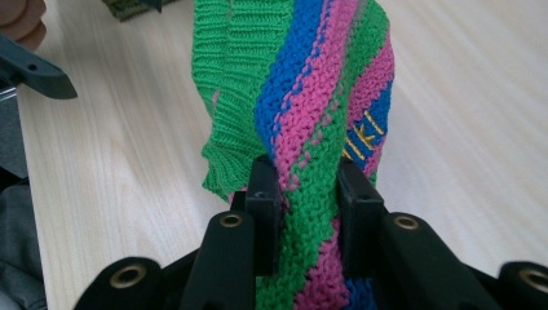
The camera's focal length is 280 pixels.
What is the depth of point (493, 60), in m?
0.222
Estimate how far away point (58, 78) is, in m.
0.126
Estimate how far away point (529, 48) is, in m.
0.223
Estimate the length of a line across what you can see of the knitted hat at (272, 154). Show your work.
Real size: about 8.5 cm
Opposite edges: (203, 154), (379, 154)
Size in the image = 379 - 203 = 176 px
